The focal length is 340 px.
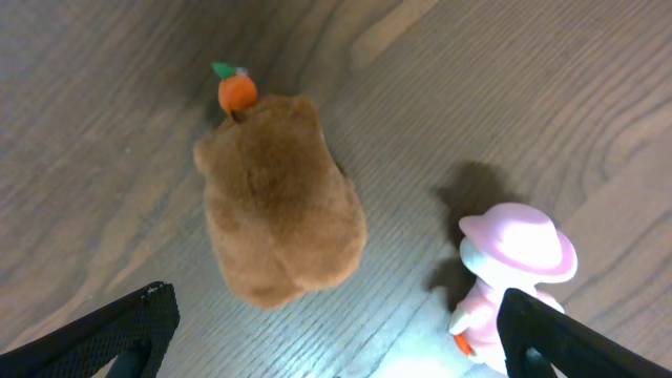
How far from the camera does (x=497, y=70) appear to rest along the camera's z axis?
0.783 ft

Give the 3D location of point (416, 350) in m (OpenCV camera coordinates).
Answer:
(0.059, 0.116, 0.241)

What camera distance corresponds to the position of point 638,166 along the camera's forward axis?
249mm

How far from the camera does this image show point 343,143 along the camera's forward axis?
0.762ft

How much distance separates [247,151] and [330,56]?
112mm

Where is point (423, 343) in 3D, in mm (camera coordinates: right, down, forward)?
(65, 111, 242)

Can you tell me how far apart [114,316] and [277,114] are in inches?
4.64

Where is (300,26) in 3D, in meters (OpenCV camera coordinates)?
(-0.021, -0.108, 0.227)

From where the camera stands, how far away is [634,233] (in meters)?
0.251

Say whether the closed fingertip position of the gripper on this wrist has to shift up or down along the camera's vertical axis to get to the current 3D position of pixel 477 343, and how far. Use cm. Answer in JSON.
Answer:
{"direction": "down", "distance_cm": 6.5}

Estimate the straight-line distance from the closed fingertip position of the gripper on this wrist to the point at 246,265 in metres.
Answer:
0.067

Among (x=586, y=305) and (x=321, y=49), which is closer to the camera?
(x=321, y=49)

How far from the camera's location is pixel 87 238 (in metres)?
0.221

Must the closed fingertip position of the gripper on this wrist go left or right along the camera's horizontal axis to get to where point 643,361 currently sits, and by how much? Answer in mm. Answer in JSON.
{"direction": "right", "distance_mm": 56}

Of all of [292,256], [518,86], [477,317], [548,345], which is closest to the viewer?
[548,345]

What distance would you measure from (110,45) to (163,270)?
0.494ft

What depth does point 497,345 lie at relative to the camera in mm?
211

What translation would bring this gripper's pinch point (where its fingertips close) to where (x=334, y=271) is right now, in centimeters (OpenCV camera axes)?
(0.1, 0.4, 6.4)

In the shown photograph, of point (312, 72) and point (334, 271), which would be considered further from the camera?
point (312, 72)

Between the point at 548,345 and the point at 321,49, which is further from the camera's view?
the point at 321,49

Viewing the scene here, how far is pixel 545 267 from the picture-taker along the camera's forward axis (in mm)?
187

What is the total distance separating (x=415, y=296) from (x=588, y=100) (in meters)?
0.189

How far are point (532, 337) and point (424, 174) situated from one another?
0.166 metres

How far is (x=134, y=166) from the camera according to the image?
0.729 ft

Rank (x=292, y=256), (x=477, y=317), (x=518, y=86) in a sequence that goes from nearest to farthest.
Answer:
1. (x=292, y=256)
2. (x=477, y=317)
3. (x=518, y=86)

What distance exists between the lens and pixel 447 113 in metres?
0.237

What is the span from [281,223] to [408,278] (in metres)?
0.129
